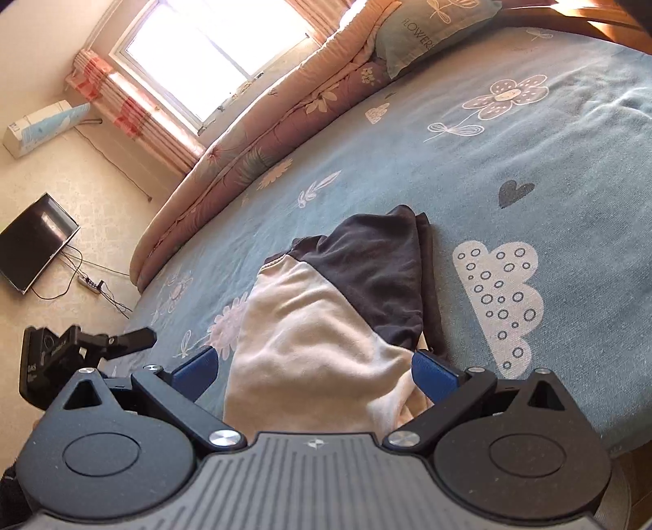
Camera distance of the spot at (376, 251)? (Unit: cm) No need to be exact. Around 29 centimetres
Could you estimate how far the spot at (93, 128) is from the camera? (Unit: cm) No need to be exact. Around 215 centimetres
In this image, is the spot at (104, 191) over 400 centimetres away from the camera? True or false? False
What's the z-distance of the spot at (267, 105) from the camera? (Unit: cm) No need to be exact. Around 91 centimetres
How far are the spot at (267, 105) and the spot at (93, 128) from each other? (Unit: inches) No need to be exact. Around 101 inches
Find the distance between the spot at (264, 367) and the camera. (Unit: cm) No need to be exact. Around 27 centimetres
